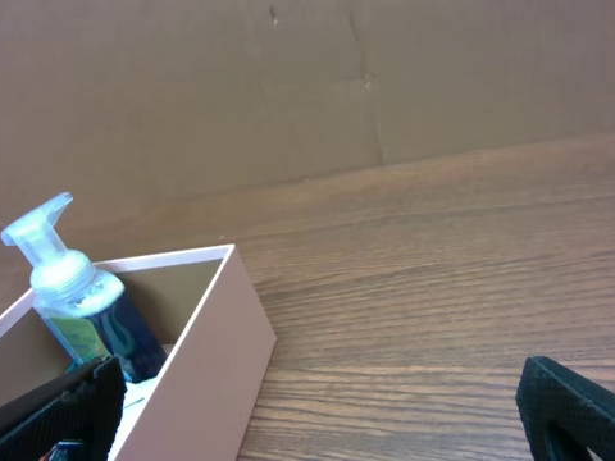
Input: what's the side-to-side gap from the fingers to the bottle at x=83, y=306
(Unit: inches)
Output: 6.8 in left.
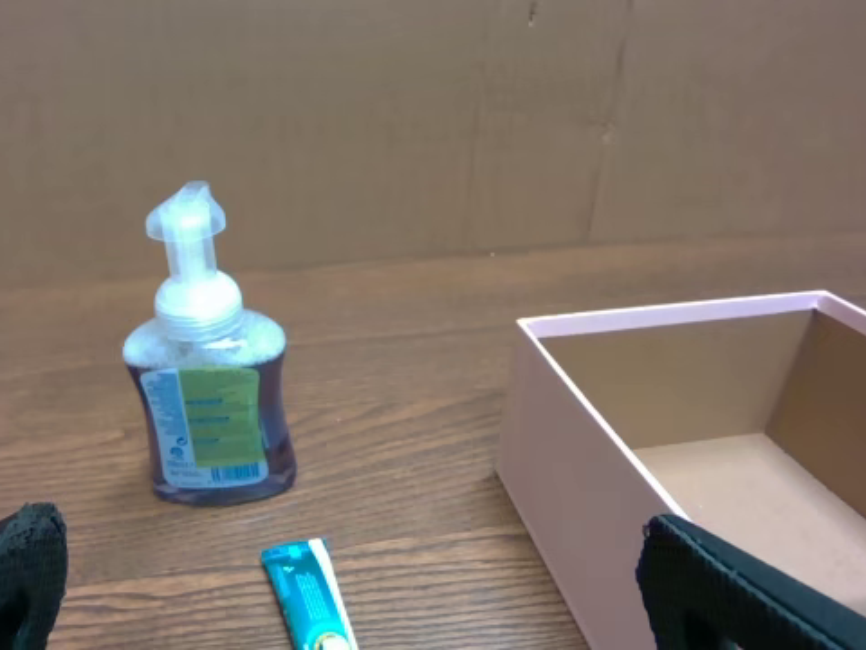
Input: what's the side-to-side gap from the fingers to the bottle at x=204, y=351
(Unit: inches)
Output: 2.9 in left.
